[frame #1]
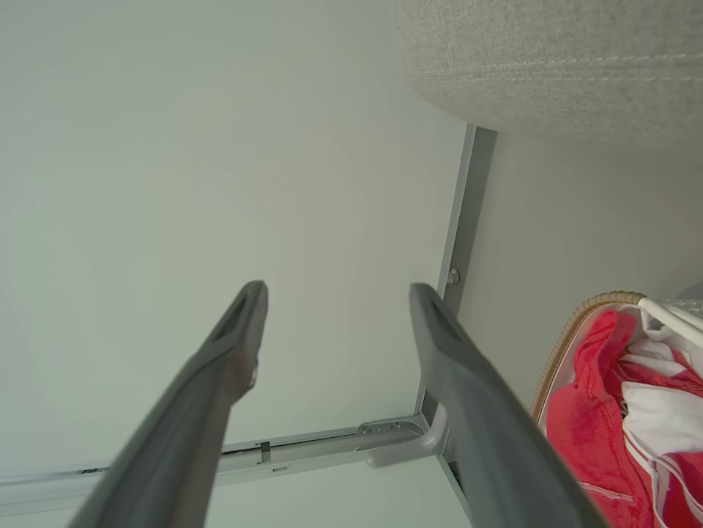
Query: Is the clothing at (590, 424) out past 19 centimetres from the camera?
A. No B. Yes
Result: B
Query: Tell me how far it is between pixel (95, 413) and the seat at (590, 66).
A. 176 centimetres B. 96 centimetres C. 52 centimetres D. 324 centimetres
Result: B
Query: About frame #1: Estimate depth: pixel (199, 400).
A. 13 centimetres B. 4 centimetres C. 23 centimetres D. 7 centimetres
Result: D
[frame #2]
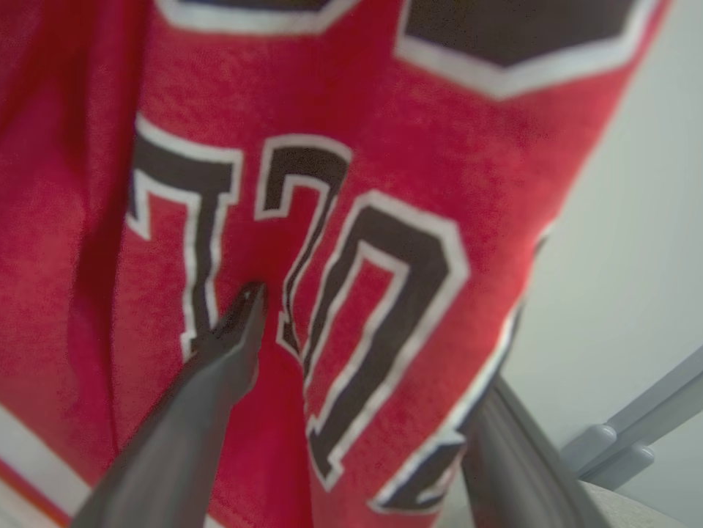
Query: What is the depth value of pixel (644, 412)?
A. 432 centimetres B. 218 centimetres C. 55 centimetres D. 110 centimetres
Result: C
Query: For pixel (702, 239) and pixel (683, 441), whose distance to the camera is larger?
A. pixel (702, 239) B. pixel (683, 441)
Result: B
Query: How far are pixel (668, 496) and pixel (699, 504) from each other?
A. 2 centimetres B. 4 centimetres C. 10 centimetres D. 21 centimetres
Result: B
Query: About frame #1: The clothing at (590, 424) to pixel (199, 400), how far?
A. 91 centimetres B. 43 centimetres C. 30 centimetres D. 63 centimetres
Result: B
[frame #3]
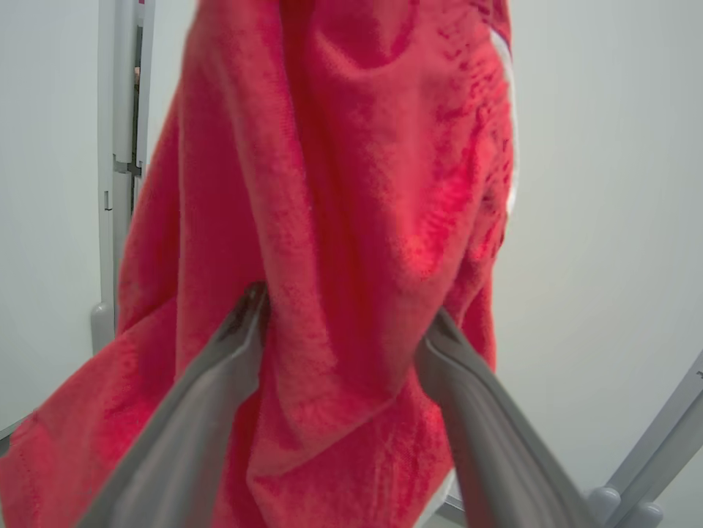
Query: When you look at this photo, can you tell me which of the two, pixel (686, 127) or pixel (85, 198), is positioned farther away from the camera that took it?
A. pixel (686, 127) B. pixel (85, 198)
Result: B
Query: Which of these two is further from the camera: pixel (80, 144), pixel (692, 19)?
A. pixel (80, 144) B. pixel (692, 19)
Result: A
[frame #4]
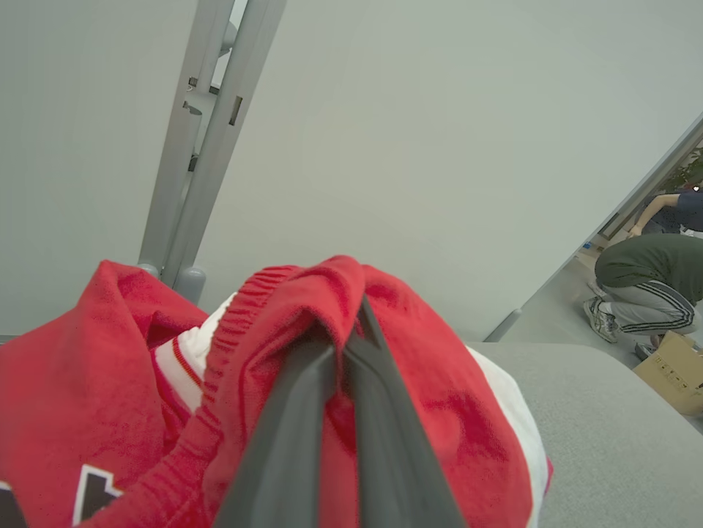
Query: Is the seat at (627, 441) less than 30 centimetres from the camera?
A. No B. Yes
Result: A
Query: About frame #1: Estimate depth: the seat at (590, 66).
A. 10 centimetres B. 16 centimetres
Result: B
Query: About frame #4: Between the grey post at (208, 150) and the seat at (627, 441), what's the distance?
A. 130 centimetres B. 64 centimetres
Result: B
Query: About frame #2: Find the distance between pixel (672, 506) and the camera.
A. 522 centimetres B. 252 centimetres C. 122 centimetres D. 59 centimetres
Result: D
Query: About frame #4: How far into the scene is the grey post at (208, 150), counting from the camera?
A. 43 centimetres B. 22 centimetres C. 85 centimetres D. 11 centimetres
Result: A
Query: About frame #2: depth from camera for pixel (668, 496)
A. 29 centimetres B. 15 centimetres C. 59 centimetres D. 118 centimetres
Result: C
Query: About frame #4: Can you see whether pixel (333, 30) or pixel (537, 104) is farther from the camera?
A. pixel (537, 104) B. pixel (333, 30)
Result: A
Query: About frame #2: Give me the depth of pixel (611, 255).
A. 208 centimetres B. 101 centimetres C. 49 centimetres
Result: C
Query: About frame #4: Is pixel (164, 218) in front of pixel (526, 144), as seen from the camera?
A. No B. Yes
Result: B
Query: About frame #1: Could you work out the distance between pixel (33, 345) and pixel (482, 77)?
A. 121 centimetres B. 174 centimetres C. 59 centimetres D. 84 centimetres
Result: D
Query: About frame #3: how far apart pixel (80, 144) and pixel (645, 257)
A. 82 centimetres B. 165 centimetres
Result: A
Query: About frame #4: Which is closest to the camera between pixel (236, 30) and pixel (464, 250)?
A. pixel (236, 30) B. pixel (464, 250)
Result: A
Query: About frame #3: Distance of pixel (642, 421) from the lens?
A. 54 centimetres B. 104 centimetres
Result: A
